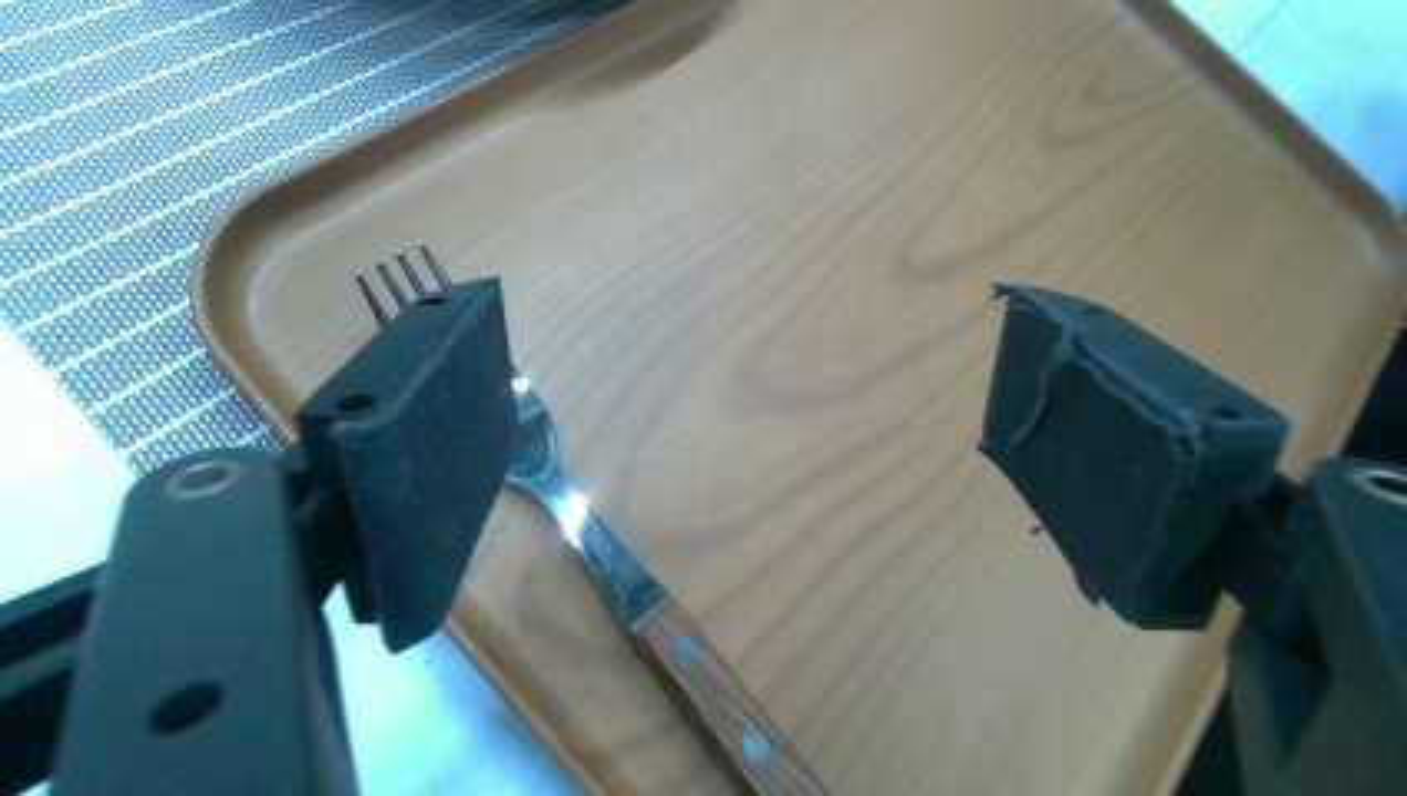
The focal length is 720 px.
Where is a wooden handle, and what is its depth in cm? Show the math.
Pixel: (748, 747)
Endpoints: (696, 733), (749, 692)
Apparent span = √((749 − 696)² + (733 − 692)²) = 67 px
Actual span ≈ 1.6 cm
Distance from the camera = focal length × actual span / apparent span = 720 × 1.6 / 67 = 17.2 cm
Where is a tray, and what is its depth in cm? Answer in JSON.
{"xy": [748, 184], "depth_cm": 22.8}
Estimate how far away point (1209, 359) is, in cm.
25.6
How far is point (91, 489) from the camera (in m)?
0.156
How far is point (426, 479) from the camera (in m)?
0.082
